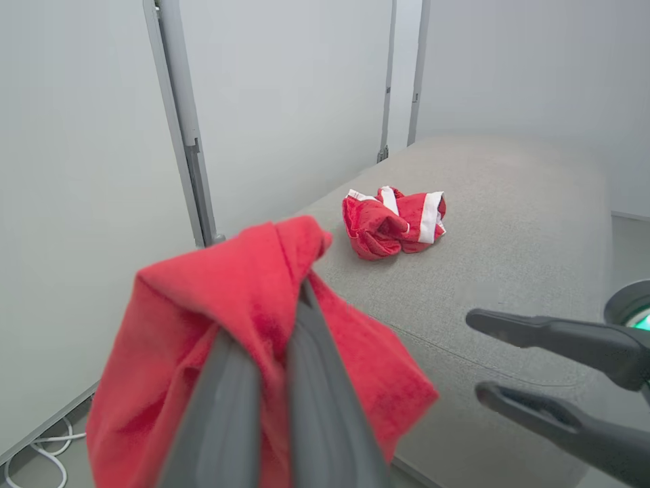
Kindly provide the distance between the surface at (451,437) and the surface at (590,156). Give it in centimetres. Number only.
97.7
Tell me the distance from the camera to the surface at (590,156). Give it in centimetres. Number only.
102.0
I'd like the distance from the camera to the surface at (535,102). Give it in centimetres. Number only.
126.9
